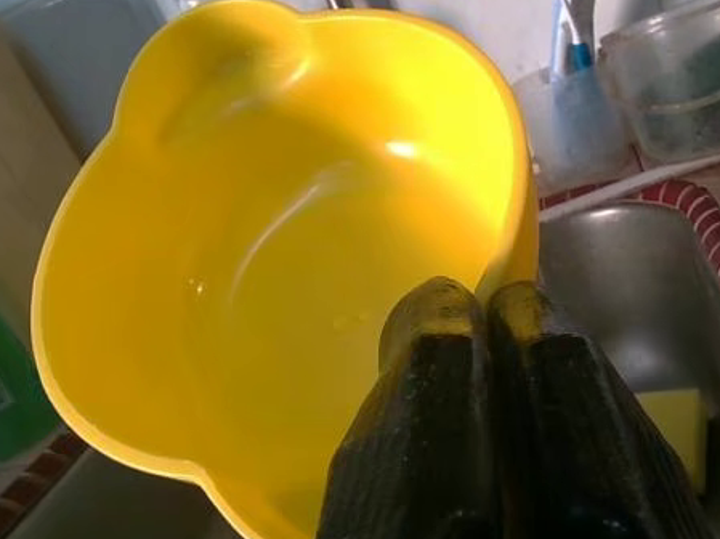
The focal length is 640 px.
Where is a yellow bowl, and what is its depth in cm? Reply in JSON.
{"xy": [295, 166], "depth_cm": 19.0}
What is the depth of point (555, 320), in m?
0.081
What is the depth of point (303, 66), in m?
0.179
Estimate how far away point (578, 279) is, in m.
0.475
